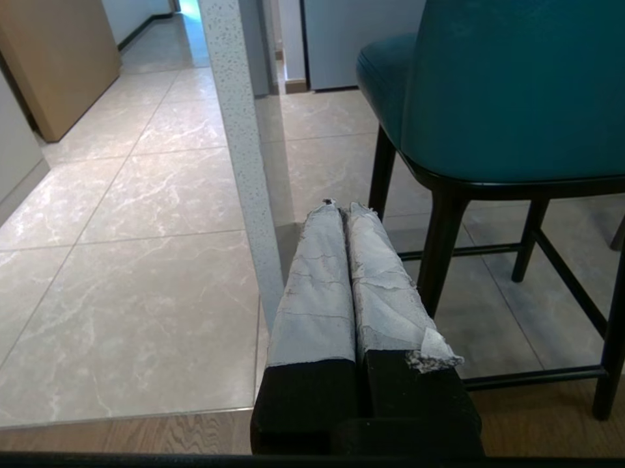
Which one is farther, camera-wise: the point at (132, 227) or the point at (312, 21)? the point at (312, 21)
Can you estimate how far the point at (178, 130) is from the point at (163, 198)? around 0.61 m
Find the real distance, not the image one, between the point at (331, 62) and the point at (494, 218). around 1.31 m
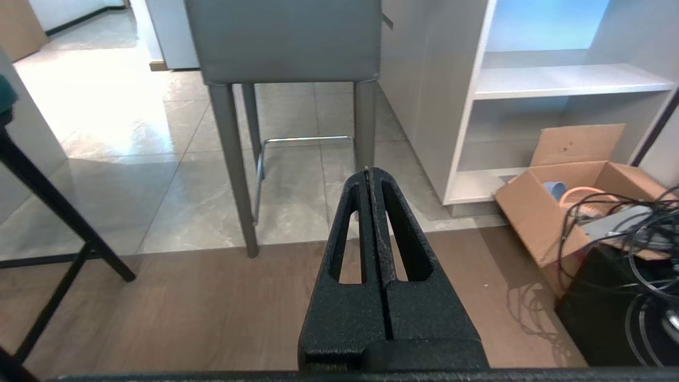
Which one is farther, camera-wise: the point at (365, 112) or the point at (488, 72)? the point at (488, 72)
Can you estimate how far the point at (555, 176) is from the point at (568, 26)? around 0.52 m
Find the real distance, not the image one, between the point at (488, 72) and the point at (109, 151). around 1.64 m
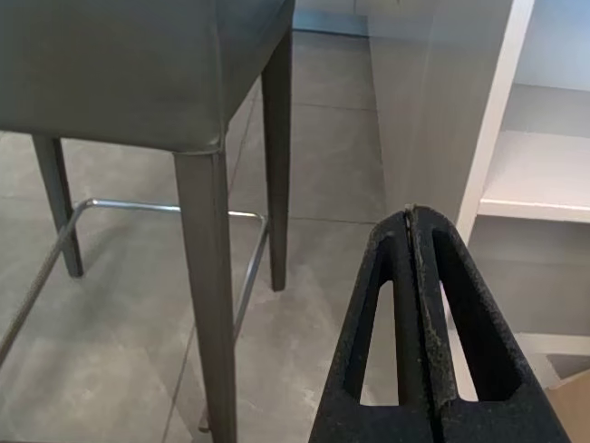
Which one is farther, camera-wise: the point at (416, 177) or the point at (193, 207)? the point at (416, 177)
Can you estimate how far the point at (161, 338) is from the point at (534, 161)? around 0.73 m
Find the real distance, not the image one, between the point at (489, 245) and the point at (416, 177). around 0.28 m
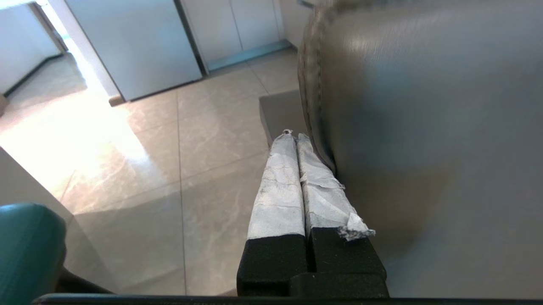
Which one is farther, camera-wise: the point at (195, 233) or the point at (18, 244)? the point at (195, 233)
Can you estimate how far the point at (18, 244) is from the point at (19, 139)? around 2.41 m
Find the real distance, not the image one, between the point at (188, 253) and the point at (71, 203). around 0.80 m
